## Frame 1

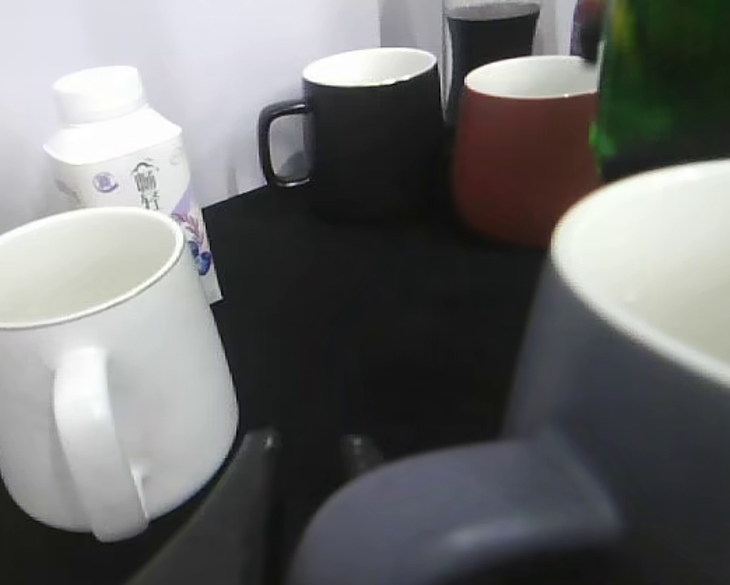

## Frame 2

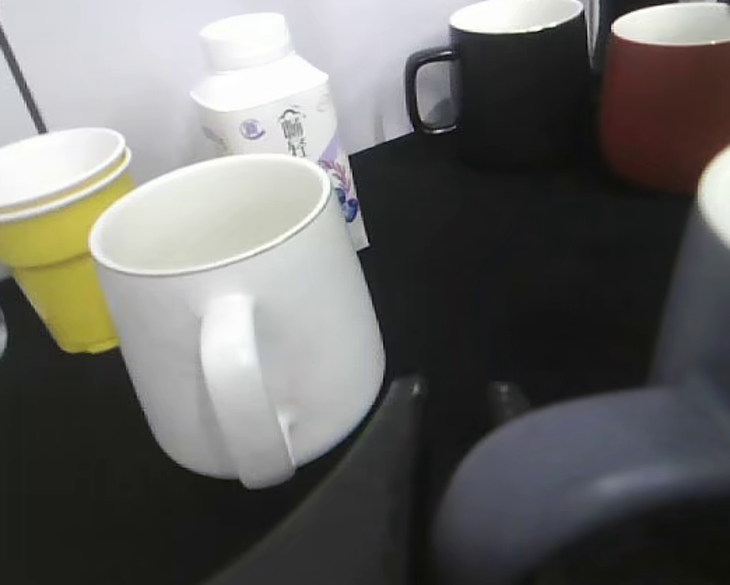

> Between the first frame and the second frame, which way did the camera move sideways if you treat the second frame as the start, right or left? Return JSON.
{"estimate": "right"}
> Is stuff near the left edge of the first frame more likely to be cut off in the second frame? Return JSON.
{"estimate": "no"}
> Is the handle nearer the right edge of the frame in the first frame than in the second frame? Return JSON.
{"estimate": "no"}
